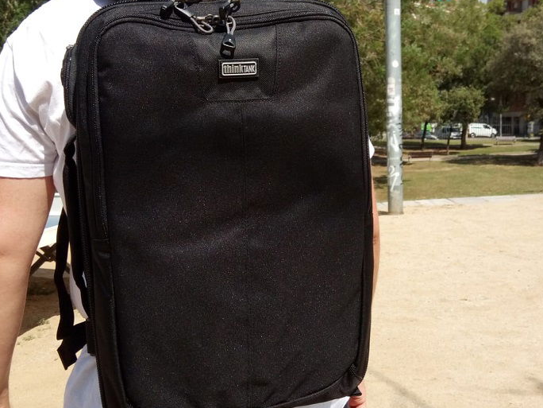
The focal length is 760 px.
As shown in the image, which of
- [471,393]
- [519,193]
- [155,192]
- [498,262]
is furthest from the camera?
[519,193]

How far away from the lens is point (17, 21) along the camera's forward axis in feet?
43.4

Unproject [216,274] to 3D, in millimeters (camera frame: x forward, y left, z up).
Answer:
(1164, 83, -107)

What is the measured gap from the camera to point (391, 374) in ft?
15.4

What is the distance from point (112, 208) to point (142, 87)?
0.59 feet

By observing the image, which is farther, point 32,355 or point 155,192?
point 32,355

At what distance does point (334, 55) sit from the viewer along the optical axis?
1.20m

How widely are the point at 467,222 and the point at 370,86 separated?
747 centimetres

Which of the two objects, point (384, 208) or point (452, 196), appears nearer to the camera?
point (384, 208)

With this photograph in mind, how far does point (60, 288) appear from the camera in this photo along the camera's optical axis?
1.39 meters

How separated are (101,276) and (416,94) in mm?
25617

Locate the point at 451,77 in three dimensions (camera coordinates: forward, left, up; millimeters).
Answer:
(39281, -9411, 6611)

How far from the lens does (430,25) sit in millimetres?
19756

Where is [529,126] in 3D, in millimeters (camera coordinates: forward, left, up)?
(66317, -22961, 6913)

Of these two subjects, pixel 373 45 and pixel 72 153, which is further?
pixel 373 45

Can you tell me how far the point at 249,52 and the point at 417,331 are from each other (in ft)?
15.9

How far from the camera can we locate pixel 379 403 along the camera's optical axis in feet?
13.8

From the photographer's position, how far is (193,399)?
1.19 meters

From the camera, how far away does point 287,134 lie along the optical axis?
45.6 inches

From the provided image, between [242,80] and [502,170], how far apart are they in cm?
2669

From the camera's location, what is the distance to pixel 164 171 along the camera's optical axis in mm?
1128

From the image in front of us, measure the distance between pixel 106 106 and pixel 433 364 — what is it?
13.6ft

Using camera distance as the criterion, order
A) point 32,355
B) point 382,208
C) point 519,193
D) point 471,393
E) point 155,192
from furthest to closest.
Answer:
point 519,193
point 382,208
point 32,355
point 471,393
point 155,192
